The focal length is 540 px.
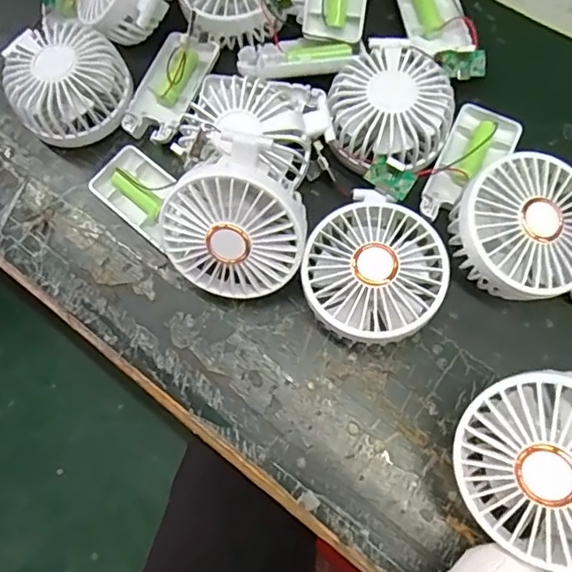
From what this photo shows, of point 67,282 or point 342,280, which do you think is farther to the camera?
point 67,282

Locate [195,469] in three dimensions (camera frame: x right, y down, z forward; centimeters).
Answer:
(-7.4, 15.1, 44.8)

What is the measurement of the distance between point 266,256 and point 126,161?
5.73 inches

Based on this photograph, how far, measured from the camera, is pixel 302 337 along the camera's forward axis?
36.1cm

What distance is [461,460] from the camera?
269mm

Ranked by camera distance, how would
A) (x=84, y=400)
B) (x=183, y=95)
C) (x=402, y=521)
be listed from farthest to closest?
(x=84, y=400) > (x=183, y=95) > (x=402, y=521)

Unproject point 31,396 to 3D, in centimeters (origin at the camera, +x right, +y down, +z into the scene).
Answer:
(-52.9, 23.0, 113.0)

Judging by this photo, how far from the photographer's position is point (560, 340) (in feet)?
1.143

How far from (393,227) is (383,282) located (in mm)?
39

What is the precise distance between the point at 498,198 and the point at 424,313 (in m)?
0.081

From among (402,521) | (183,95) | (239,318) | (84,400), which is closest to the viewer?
(402,521)

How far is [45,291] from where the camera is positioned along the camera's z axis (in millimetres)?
385

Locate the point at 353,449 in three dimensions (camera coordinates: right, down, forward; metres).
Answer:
(0.041, 0.101, 0.335)

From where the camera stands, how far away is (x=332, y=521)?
322mm

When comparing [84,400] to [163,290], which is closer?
[163,290]

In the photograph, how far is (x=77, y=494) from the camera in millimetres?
1047

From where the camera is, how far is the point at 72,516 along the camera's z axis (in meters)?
1.034

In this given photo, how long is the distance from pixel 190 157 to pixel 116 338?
0.434 ft

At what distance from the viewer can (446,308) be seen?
35.7 centimetres

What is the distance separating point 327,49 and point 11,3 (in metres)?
0.298

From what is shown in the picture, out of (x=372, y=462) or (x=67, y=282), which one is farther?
(x=67, y=282)

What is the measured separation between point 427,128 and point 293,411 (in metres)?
0.204

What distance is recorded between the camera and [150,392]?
1.181 ft
